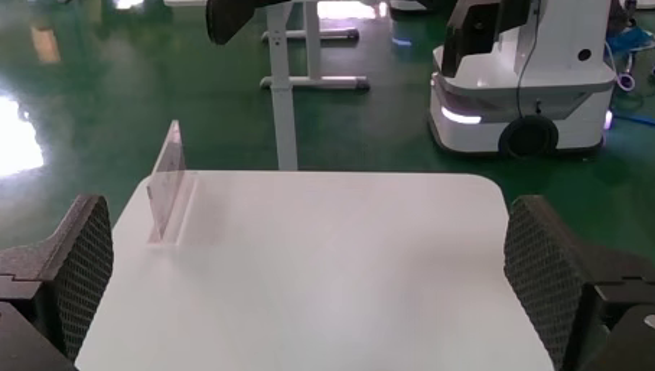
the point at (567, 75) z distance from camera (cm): 164.8
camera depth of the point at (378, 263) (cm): 66.0
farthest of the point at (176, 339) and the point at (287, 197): point at (287, 197)
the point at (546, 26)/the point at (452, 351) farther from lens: point at (546, 26)
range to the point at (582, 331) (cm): 12.6
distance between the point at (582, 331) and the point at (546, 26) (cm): 157.7
